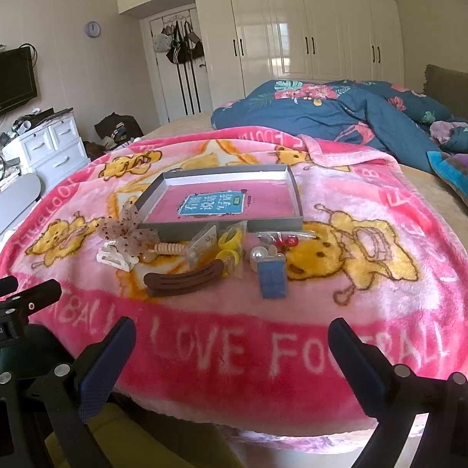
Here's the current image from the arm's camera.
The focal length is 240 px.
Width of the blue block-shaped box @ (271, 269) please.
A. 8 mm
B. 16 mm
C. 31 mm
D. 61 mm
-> C.
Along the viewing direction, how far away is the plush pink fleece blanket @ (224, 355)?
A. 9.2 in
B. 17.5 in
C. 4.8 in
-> A.
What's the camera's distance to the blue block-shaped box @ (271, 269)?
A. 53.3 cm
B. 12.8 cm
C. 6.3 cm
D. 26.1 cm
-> D.
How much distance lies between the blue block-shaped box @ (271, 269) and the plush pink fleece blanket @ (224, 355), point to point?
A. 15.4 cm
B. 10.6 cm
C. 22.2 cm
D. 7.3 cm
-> B.
